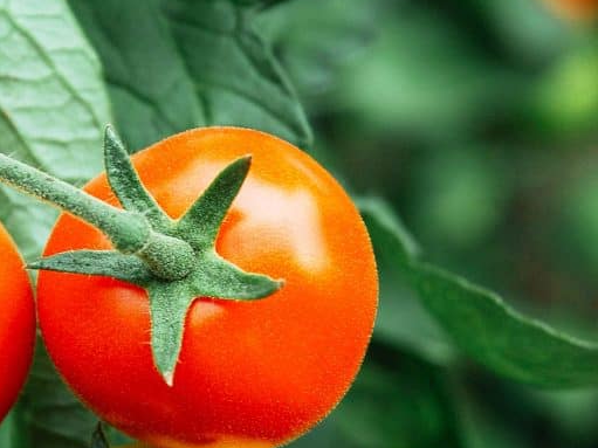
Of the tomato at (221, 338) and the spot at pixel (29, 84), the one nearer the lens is the tomato at (221, 338).
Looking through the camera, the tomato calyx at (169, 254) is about 33.6 cm away.
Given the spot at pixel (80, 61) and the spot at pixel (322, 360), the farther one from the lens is the spot at pixel (80, 61).
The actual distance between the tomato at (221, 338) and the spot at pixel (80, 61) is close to 8.9 cm.
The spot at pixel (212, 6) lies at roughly 42.5 cm from the camera.
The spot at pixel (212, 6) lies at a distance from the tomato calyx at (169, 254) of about 10.7 cm.
